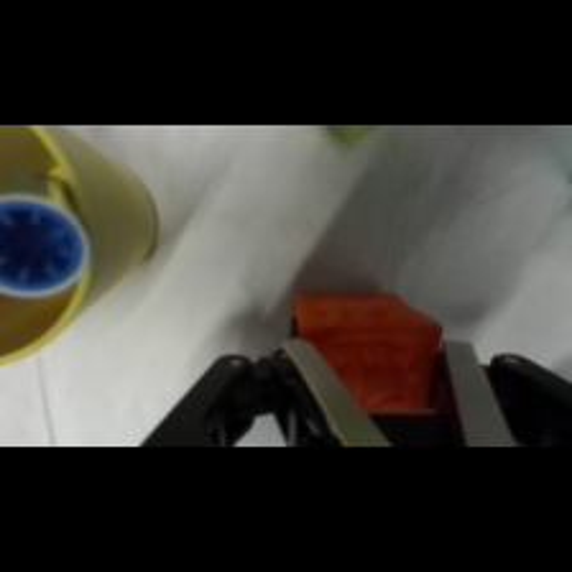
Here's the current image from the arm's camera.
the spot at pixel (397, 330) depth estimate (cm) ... 12
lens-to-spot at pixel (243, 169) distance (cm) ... 15
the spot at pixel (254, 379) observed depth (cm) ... 11
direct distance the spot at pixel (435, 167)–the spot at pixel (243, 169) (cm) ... 10
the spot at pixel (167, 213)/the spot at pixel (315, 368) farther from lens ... spot at pixel (167, 213)
